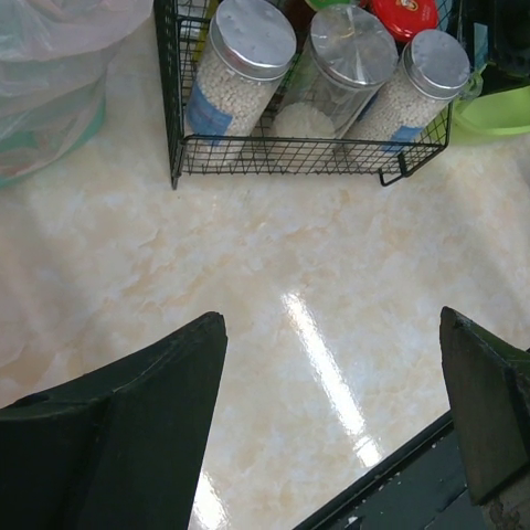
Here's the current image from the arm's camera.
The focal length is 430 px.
> If the red-lidded jar at x=404, y=19 were shoved straight toward the grain jar at x=250, y=49, which way would it slide in the camera's view, right or left?
left
> If the arm jogs its gripper a bit to the left in the camera image, does that move it away from or toward the grain jar at x=250, y=49?
toward
